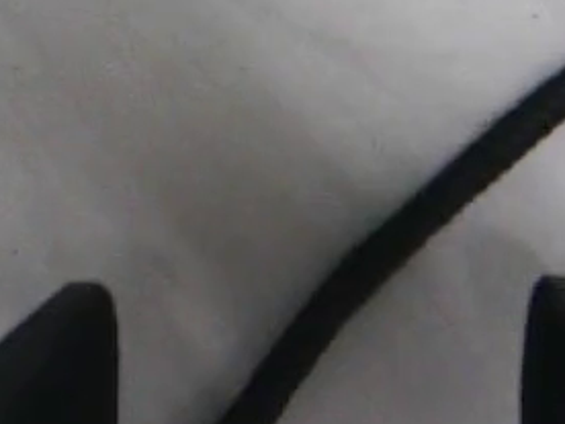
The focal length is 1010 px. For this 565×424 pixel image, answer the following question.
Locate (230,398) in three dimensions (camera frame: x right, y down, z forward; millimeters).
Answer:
(-8, 29, 161)

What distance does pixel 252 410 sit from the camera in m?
0.160

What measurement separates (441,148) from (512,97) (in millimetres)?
13

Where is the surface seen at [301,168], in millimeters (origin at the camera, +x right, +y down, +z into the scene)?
(3, -7, 157)

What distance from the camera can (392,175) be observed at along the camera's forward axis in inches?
6.14

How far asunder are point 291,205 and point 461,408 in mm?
40

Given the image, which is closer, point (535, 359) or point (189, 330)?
point (535, 359)

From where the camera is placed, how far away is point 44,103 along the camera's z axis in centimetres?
16.0

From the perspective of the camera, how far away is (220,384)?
0.527 ft

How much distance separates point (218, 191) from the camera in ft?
0.520

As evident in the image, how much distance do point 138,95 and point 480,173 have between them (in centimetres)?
5.5

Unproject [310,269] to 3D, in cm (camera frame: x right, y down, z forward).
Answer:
(0.4, 0.9, 15.8)

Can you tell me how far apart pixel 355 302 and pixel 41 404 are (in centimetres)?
7.4

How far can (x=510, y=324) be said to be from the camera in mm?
106

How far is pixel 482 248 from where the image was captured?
0.510 feet

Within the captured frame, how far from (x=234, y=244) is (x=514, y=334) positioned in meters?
0.063

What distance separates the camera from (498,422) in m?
0.112

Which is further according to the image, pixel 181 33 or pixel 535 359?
pixel 181 33

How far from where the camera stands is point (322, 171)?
157 mm
